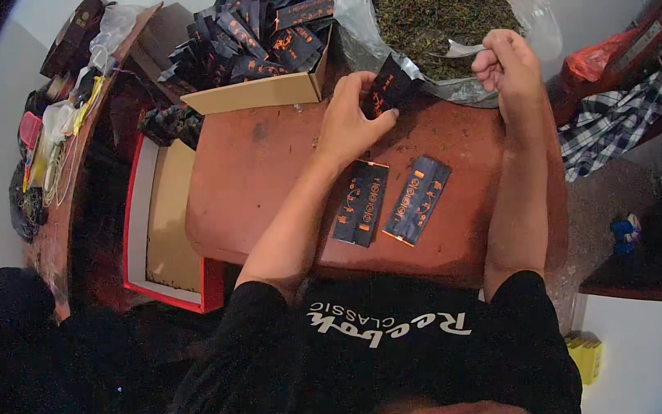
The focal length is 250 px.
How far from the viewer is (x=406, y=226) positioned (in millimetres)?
370

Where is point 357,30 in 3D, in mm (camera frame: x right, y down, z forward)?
(34, -255, 297)

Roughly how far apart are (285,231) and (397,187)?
183mm

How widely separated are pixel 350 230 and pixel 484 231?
21.5 cm

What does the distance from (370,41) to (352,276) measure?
1.160 feet

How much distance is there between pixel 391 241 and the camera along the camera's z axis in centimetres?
37.2

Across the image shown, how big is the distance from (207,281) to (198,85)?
1.337ft

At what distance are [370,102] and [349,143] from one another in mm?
83

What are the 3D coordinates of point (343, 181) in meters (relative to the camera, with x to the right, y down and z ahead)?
(0.019, -0.039, 0.392)

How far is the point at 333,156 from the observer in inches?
12.27

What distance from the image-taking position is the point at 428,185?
1.178 ft

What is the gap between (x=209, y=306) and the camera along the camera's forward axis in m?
0.480

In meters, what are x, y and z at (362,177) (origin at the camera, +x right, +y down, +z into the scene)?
(0.048, -0.046, 0.388)

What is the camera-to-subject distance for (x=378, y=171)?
387 millimetres

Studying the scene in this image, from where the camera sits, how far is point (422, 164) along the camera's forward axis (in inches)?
14.30

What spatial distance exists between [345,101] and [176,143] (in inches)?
24.71

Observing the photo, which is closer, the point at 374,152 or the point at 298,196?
the point at 298,196

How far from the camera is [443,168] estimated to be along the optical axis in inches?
14.01

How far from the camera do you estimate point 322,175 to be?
0.319 metres

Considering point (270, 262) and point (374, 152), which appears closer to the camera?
point (270, 262)
